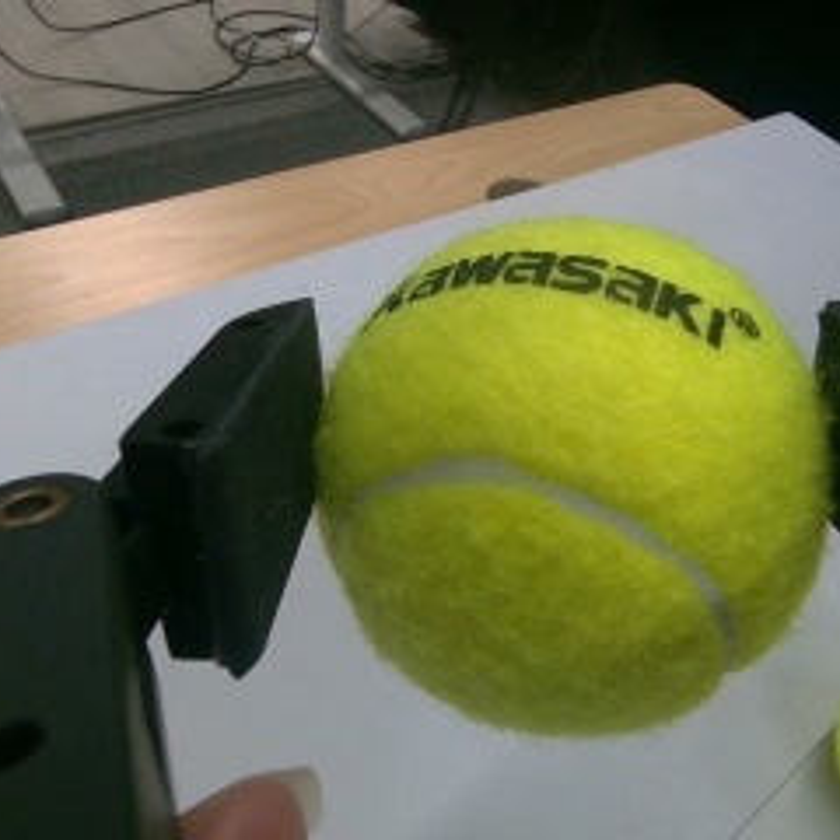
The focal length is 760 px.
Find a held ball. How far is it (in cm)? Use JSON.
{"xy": [572, 474], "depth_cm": 6.6}
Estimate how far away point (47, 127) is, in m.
1.58
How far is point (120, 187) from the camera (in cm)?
149.9
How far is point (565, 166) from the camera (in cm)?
51.9
